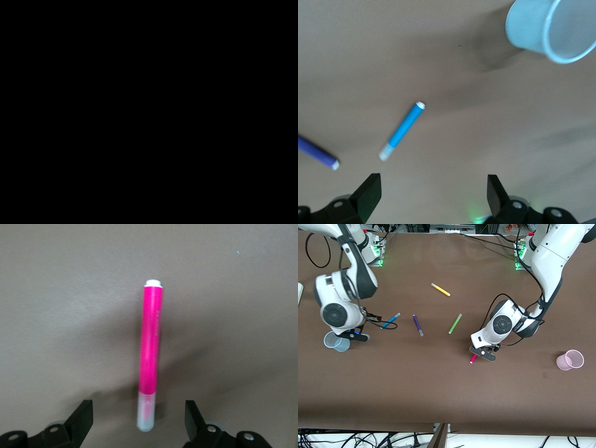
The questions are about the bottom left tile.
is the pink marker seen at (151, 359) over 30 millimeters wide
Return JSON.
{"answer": false}
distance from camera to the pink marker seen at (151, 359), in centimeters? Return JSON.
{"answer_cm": 15.1}
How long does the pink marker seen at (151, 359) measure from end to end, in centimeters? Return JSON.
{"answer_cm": 13.6}
